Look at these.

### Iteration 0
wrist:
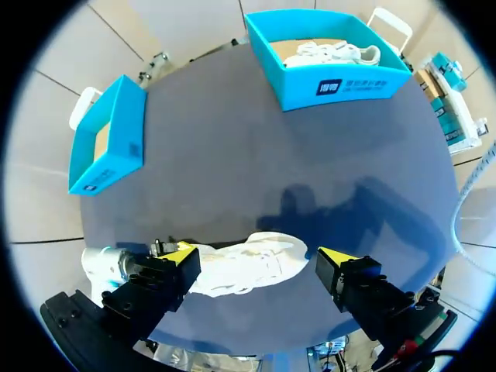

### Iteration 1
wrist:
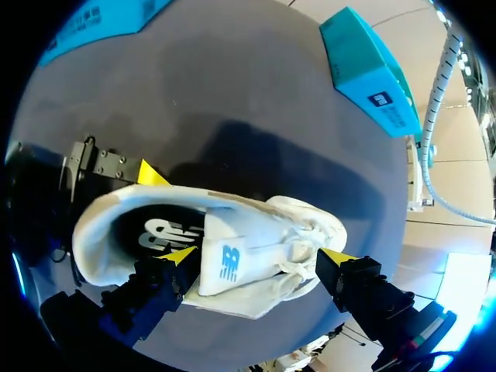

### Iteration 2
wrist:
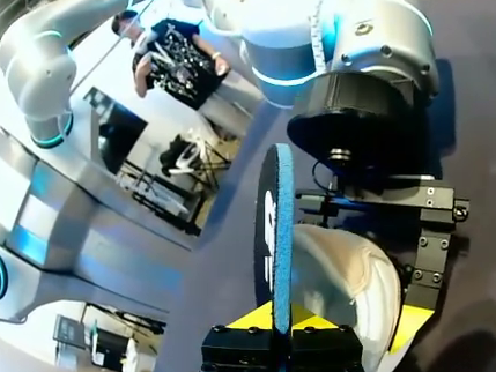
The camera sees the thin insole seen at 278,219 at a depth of 8.6 cm.
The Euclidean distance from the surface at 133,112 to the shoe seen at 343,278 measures 277.2 cm.
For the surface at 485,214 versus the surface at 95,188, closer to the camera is the surface at 485,214.
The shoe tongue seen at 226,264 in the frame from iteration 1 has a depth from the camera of 9.3 cm.
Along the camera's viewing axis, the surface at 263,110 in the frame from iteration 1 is 20.8 cm out.
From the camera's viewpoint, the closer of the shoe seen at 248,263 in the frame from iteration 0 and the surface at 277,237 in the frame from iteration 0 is the shoe seen at 248,263 in the frame from iteration 0.
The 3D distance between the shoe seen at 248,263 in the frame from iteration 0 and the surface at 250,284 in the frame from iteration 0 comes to 4.3 cm.
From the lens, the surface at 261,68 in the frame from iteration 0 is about 36.9 cm away.
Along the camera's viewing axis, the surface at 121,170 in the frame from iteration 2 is 226.9 cm out.
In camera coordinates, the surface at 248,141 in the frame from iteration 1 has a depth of 20.0 cm.
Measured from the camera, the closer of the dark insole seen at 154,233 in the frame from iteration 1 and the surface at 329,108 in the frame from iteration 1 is the dark insole seen at 154,233 in the frame from iteration 1.
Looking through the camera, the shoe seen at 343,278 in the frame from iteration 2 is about 9.6 cm away.
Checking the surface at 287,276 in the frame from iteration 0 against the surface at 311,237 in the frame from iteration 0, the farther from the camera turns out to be the surface at 311,237 in the frame from iteration 0.
